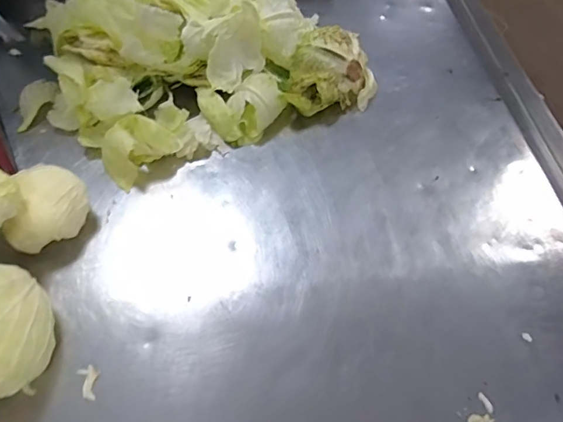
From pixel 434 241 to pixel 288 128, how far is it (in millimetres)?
308

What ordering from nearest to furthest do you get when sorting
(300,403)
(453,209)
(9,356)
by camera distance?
(9,356)
(300,403)
(453,209)

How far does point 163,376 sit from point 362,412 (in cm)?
24.3

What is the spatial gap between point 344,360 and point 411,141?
15.36 inches

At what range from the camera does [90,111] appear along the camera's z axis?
2.398 feet

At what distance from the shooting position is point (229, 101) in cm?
76.9

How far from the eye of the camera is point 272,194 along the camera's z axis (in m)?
0.711

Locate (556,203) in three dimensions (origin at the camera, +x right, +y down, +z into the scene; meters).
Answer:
(0.427, -0.011, 0.743)

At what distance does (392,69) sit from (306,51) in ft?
0.611

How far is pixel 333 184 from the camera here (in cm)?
72.4

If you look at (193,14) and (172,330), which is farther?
(193,14)

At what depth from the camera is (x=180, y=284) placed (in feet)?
2.029

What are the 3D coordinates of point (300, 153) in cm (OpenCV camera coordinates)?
(3.1, -9.5, 75.6)

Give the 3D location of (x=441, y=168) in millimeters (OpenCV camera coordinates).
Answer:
(256, -68, 748)

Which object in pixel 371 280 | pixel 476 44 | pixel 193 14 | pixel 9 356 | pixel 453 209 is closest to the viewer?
pixel 9 356

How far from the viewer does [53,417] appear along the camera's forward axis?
0.516m

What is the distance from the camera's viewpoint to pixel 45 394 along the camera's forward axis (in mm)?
531

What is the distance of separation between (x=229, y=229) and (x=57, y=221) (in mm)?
241

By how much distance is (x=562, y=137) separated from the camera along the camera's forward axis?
2.544 feet

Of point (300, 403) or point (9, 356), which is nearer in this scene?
point (9, 356)

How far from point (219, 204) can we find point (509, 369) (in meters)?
0.444

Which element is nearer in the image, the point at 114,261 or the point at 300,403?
the point at 300,403

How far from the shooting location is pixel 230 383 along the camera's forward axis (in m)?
0.552
